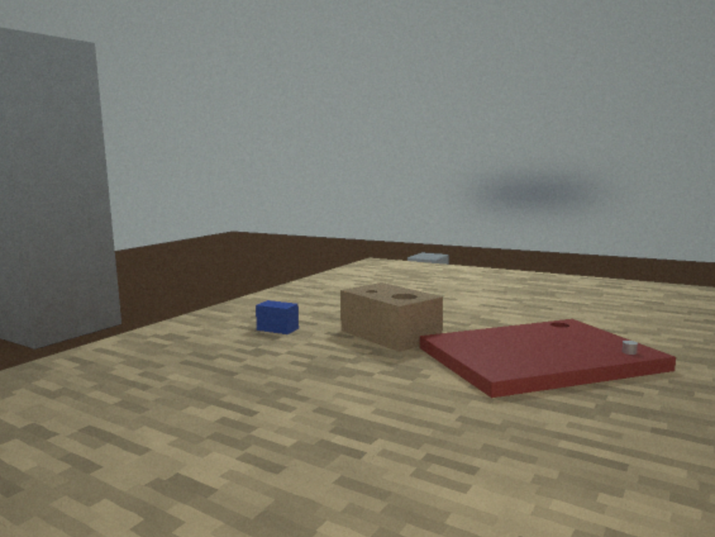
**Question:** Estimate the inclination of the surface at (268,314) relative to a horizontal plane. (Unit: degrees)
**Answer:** 90

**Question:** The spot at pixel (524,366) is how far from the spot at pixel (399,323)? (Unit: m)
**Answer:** 0.145

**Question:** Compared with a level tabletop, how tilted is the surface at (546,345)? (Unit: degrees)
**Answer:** 0

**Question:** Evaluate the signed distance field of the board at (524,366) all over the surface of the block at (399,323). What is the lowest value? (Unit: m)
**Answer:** 0.005

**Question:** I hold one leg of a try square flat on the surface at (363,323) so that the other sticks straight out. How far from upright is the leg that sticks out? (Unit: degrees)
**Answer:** 90

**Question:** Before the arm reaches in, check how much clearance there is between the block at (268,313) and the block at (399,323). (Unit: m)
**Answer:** 0.056

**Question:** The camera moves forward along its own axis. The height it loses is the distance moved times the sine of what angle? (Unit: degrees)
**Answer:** 11

